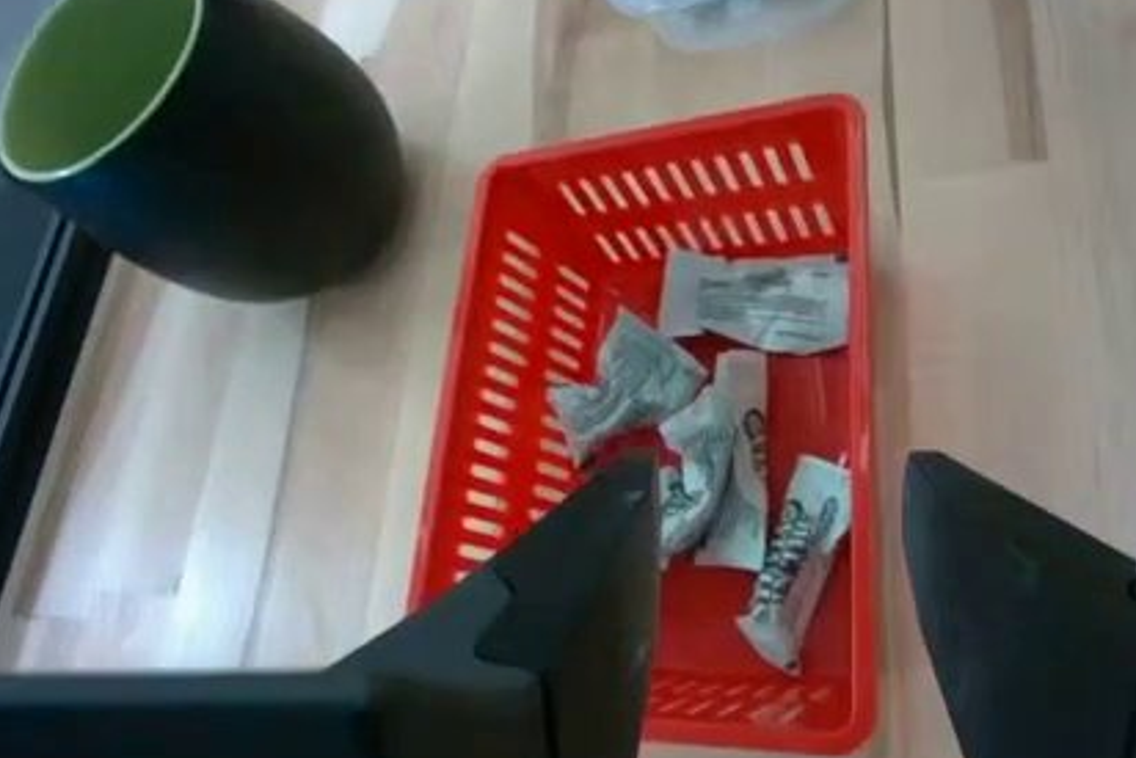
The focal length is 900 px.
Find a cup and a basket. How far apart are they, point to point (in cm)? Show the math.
Cup: at (199, 119), depth ~ 26.0 cm
Basket: at (503, 381), depth ~ 25.0 cm
Difference in the image plane ~ 11.9 cm
Depth difference = 26.0 - 25.0 = 1.0 cm
Distance = sqrt(difference in the image plane**2 + depth difference**2) = sqrt(11.9**2 + 1.0**2) = 11.9 cm
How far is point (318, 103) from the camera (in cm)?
29.2
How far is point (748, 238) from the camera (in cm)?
26.9
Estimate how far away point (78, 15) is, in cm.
29.2
